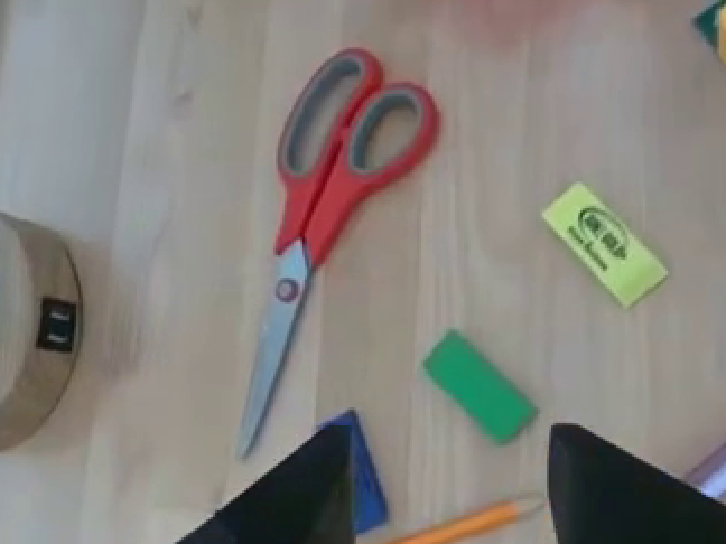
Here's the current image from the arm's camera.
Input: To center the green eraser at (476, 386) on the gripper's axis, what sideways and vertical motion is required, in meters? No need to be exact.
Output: It's 0.02 meters right and 0.06 meters down.
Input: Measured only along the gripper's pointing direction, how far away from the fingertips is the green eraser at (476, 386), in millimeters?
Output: Roughly 160 millimeters ahead of the tips.
